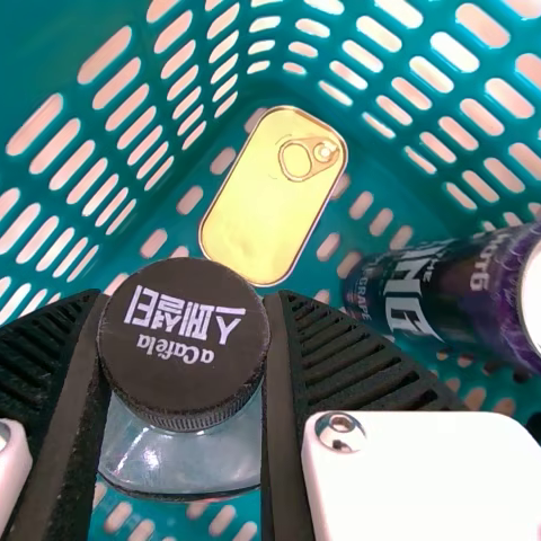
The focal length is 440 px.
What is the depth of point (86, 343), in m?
0.100
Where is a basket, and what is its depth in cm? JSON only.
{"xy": [52, 143], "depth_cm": 15.6}
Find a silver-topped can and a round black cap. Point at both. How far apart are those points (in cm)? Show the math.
Silver-topped can: pixel (499, 292), depth ≈ 15.0 cm
Round black cap: pixel (184, 333), depth ≈ 10.2 cm
Offset across the image ≈ 10.5 cm
Depth offset = 15.0 - 10.2 = 4.8 cm
Straight-line distance = sqrt(offset across the image^2 + depth offset^2) = sqrt(10.5^2 + 4.8^2) = 11.5 cm
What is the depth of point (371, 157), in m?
0.297
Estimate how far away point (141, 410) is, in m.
0.098
